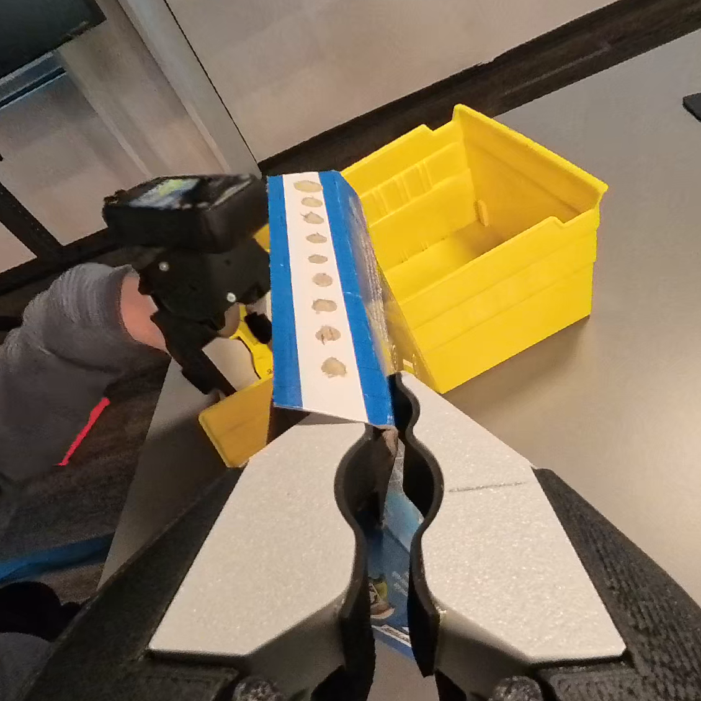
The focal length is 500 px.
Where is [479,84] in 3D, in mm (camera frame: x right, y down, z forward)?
(657, -1246, 2578)

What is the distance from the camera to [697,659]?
0.054m

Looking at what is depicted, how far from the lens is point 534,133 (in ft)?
1.917

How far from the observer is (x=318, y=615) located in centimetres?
6.5

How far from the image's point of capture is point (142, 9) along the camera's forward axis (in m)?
2.283

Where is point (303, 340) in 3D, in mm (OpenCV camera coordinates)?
(-10, -1, 128)

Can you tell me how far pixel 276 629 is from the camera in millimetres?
63

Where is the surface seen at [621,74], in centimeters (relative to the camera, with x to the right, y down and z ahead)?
(31.5, -30.5, 59.4)

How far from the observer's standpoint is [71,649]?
6.4 centimetres

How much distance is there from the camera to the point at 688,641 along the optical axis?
57 mm

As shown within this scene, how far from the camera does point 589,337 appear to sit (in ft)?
1.152

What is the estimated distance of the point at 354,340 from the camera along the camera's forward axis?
5.00 inches
